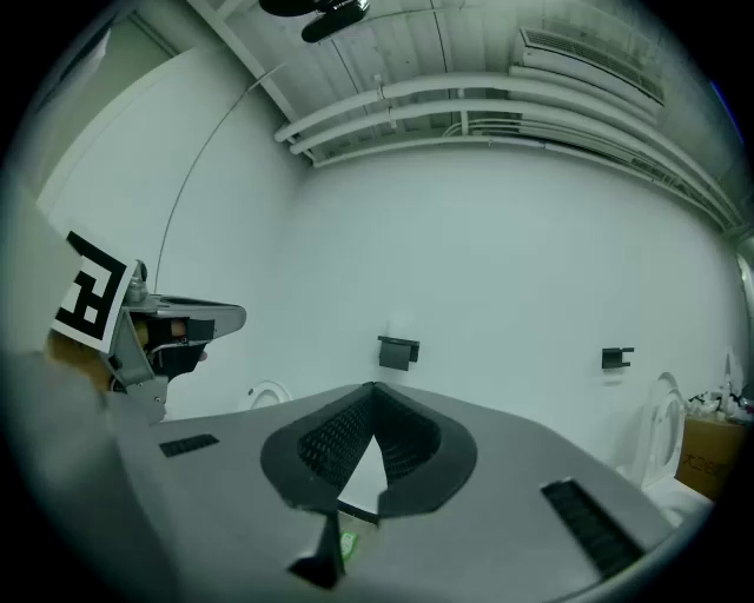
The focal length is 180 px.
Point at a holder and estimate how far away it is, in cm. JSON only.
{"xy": [398, 352], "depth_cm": 75.3}
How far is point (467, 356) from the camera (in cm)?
73.9
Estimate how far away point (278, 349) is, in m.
1.116
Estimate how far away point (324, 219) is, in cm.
127.3
